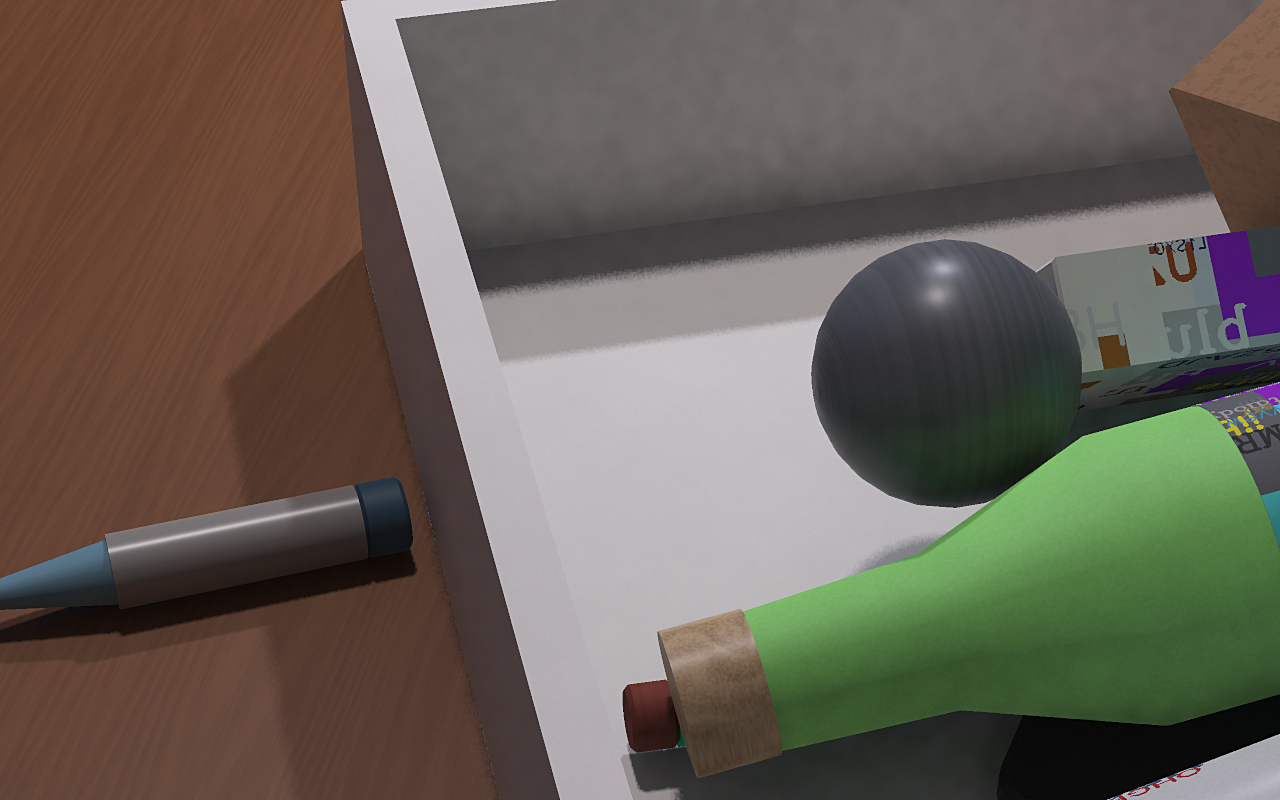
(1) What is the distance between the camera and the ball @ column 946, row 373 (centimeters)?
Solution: Around 50.5 centimetres.
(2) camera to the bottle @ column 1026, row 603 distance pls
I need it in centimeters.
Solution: Around 48.1 centimetres.
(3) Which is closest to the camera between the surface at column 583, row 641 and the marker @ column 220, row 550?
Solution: The surface at column 583, row 641.
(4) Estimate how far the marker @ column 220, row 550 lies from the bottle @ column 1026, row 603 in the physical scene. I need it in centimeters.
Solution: Around 18.3 centimetres.
